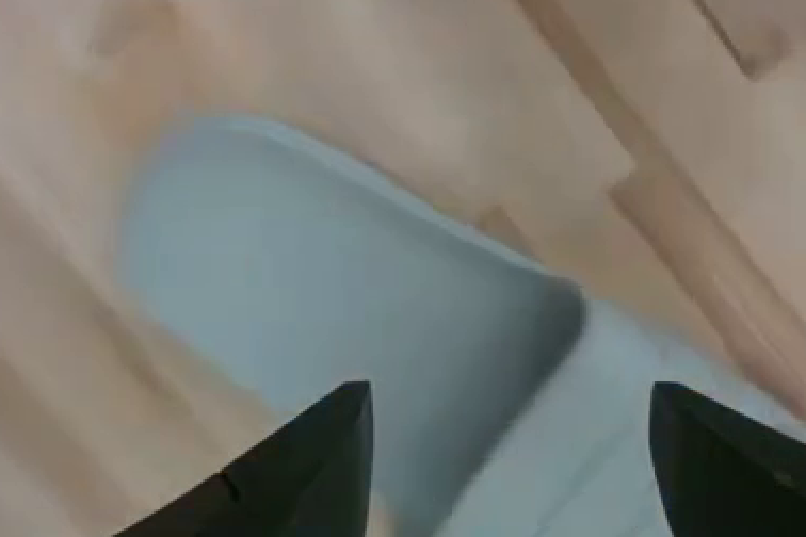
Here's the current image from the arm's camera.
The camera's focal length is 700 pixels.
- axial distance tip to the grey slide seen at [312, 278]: 133 millimeters
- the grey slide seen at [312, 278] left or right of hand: Left
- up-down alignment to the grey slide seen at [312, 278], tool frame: Down: 25 millimeters
